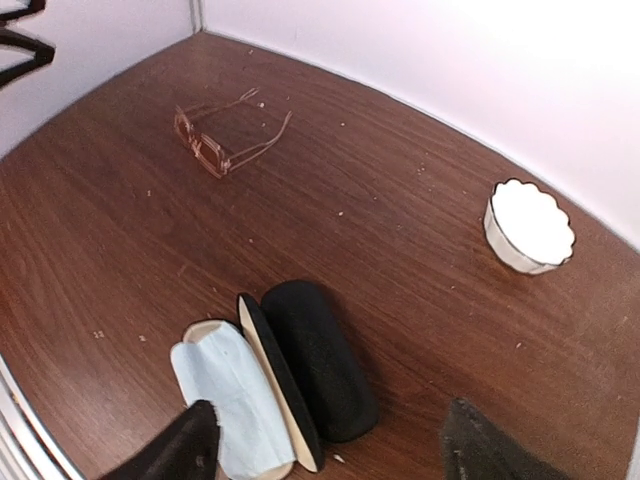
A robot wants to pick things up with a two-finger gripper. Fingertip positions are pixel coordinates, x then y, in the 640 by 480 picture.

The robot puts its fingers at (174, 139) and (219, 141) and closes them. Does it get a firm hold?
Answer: Yes

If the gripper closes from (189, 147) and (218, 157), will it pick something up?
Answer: No

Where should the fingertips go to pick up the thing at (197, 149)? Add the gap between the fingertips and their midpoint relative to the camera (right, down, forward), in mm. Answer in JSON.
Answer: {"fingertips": [[189, 162], [217, 142]], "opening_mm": 52, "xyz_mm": [-167, -118, 440]}

